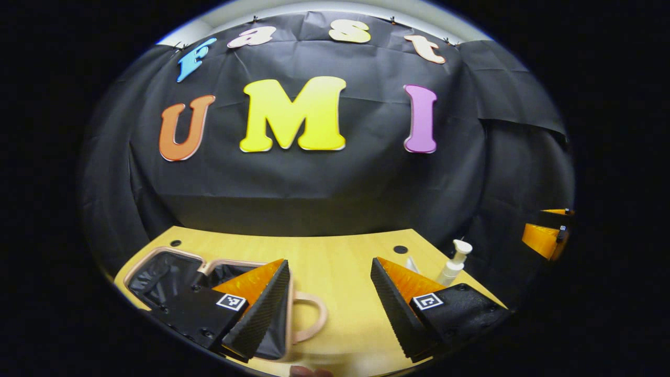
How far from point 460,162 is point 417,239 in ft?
1.389

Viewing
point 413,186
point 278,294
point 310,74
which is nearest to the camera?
point 278,294

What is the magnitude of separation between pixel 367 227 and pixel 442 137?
503 millimetres

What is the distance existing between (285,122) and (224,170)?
0.273m

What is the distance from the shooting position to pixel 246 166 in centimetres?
47.6

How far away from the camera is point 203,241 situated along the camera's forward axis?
439 mm

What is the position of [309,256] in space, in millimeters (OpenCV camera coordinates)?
(-78, 229, 462)

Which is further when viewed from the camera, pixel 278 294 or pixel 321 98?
pixel 321 98

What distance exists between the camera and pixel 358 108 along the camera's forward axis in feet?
1.553

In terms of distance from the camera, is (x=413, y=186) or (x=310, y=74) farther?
(x=413, y=186)

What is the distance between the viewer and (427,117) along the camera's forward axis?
19.67 inches

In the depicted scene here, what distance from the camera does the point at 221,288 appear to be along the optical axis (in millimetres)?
69

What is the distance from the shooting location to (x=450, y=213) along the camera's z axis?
621 mm

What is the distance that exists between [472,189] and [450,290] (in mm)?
814

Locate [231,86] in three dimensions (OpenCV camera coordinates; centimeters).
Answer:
(-36.7, -41.8, 39.1)

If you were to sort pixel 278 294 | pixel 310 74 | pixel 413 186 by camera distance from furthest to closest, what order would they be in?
pixel 413 186 > pixel 310 74 > pixel 278 294

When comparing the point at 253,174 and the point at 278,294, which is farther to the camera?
the point at 253,174

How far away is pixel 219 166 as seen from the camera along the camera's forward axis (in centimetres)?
46.1

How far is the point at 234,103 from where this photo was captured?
0.413 m

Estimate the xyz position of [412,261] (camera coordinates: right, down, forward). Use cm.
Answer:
(24.4, 25.2, 43.5)

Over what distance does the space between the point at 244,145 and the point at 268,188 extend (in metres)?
0.179

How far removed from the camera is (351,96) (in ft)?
1.509

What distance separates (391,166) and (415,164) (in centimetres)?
9.9
